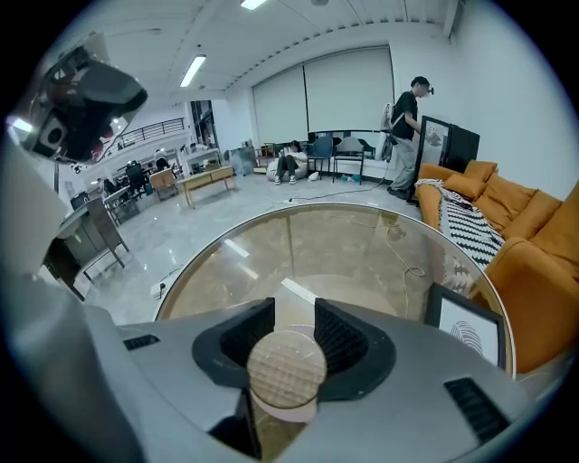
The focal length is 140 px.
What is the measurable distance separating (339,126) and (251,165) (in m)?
2.709

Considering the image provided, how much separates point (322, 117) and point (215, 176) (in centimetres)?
248.1

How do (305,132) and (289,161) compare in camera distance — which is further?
(305,132)

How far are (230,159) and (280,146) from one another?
6.728 ft

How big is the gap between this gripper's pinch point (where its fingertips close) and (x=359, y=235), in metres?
0.337

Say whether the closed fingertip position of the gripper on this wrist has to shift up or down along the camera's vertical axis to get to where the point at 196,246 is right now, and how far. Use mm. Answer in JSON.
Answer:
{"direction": "down", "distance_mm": 78}

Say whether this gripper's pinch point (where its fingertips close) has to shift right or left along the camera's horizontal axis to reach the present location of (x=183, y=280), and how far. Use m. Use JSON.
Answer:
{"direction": "left", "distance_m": 0.203}

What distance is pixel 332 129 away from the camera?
2.403 m

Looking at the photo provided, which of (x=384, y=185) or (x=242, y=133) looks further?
(x=242, y=133)

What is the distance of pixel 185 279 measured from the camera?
0.217 m

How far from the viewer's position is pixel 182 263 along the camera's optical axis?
90.5 cm

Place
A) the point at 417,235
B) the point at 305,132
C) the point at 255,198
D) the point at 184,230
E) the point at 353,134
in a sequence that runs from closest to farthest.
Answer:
1. the point at 417,235
2. the point at 184,230
3. the point at 255,198
4. the point at 353,134
5. the point at 305,132

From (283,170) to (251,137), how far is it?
7.314ft

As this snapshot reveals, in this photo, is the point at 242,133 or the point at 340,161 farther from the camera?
the point at 242,133

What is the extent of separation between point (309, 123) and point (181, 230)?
3.239 m

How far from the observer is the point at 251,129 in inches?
134.07

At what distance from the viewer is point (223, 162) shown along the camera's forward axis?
15.058ft

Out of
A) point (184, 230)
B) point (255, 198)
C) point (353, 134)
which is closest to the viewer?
point (184, 230)

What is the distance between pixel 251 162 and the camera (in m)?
3.795

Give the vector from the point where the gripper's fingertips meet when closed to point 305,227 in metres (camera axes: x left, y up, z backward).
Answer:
(-0.047, 0.066, -0.291)

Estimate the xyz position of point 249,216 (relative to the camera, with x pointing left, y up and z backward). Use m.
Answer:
(0.466, 0.168, -1.446)

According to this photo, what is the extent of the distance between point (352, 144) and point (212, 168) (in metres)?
2.583

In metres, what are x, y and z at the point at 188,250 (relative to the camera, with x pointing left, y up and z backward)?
(0.924, -0.163, -1.045)

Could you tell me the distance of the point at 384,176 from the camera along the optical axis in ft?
6.750

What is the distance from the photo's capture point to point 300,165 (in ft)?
8.651

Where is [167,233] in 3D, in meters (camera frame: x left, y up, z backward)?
(1.532, -0.023, -1.342)

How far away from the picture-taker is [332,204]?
38.7cm
